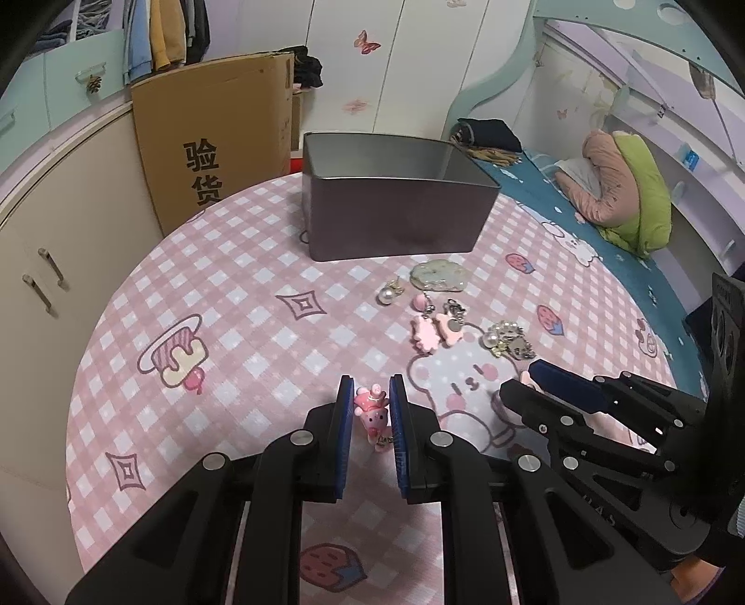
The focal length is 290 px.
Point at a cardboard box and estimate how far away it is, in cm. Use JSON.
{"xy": [213, 124], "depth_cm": 55.2}
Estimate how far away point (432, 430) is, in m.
0.083
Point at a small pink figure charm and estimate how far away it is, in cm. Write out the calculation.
Position in the image: (425, 334)
Opposite edges: (416, 317), (432, 351)
Size in the image = √((432 − 416)² + (351 − 317)²) = 38 px
Actual size ≈ 2.4 cm
Depth = focal length × actual size ÷ size in the image = 290 × 2.4 ÷ 38 = 18.3 cm
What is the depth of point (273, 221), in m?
0.229
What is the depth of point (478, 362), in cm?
17.5
